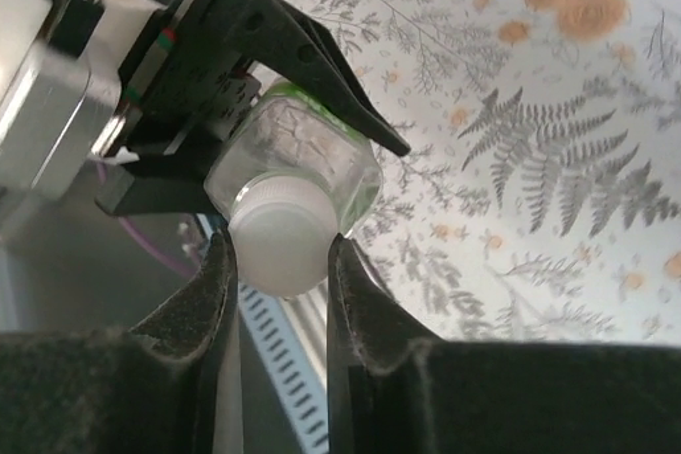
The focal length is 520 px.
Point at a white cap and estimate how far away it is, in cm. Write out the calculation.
Position in the image: (284, 221)
Endpoints: (267, 292), (296, 178)
Size in the image = sqrt((296 - 267)**2 + (292 - 178)**2) = 118 px
Physical size ~ 3.3 cm
Distance = focal length * physical size / size in the image = 520 * 3.3 / 118 = 14.5 cm
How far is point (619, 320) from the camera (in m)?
0.33
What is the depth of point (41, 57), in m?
0.13
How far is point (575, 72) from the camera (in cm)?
38.5
